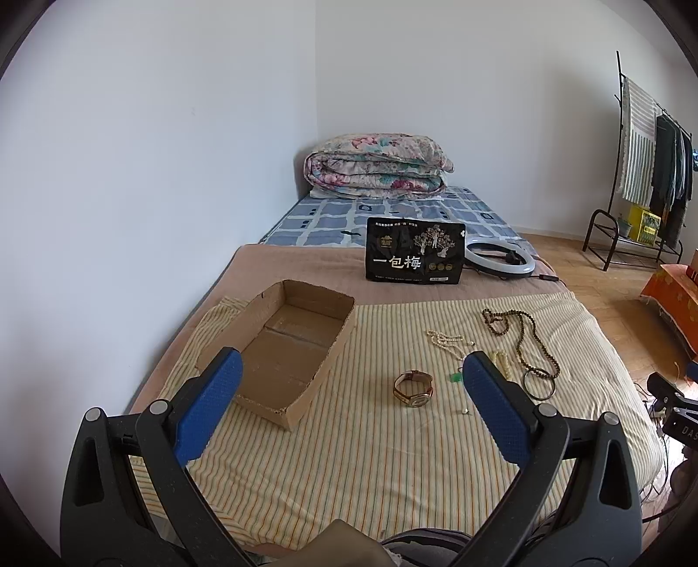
breadth of the black snack bag: 15 cm
the black snack bag observed depth: 62 cm
spatial distance the brown-strap watch near (418, 400) to the striped cloth near (364, 459): 12 cm
true distance the cardboard box near (292, 331) to the black snack bag near (405, 251): 32 cm
